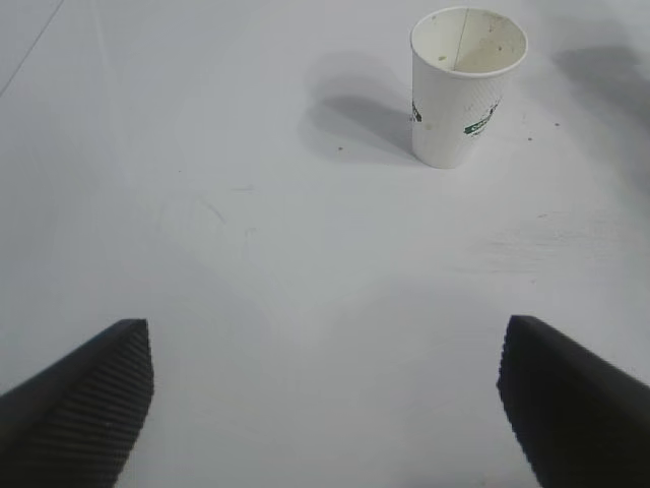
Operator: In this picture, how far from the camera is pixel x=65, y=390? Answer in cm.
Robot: I'd say 8.8 centimeters.
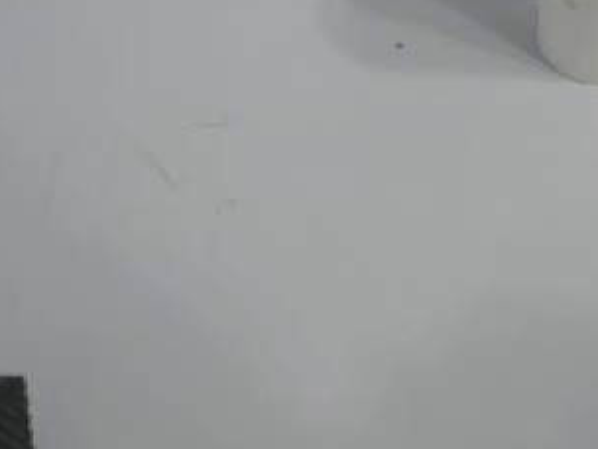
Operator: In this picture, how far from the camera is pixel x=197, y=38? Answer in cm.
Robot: I'd say 51.7 centimeters.
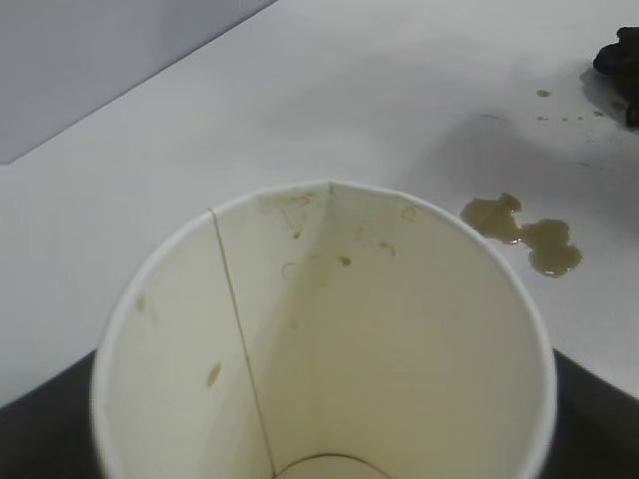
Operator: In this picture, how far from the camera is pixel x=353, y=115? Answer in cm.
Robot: I'd say 32.6 centimeters.
